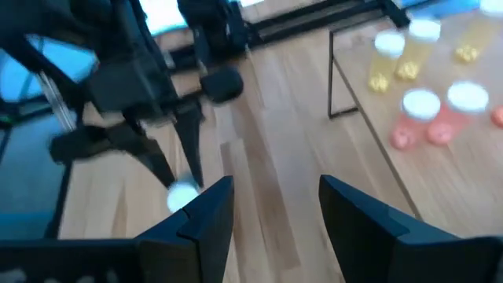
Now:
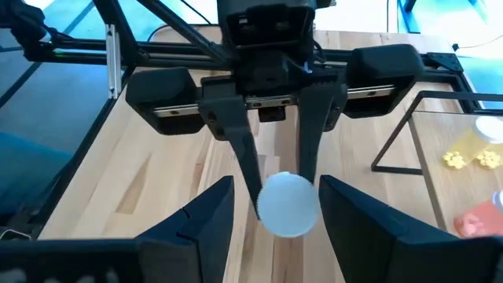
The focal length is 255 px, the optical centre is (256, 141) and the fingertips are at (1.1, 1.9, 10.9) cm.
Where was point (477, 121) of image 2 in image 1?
[376, 41]
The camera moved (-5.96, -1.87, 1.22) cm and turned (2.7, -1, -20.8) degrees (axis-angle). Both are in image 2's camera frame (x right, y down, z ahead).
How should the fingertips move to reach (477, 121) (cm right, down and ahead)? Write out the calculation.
In image 1: (376, 41)
Lens distortion: small
Without the rotation = (376, 41) rotated by (-2.7, 1, 20.8) degrees = (405, 103)
Parallax in x = 405 − 477 = -72 px
Pixels from centre = 405 − 256 = 149 px
Depth = (focal length × move right − pixels from centre × move ahead) ÷ parallax = (255 × (-5.96) − 149 × 1.22) ÷ (-72) = (-1519.8 − 181.78) ÷ (-72) = -1701.58 ÷ (-72) = 23.6 cm
Right of the camera ≈ 20.7 cm
Down from the camera ≈ -1.9 cm
Offset = (right, down, depth) − fingertips = (20.7, -1.9, 23.6) − (1.1, 1.9, 10.9) = (19.6, -3.8, 12.7) cm
If I closed now, would that point be between the fingertips? no
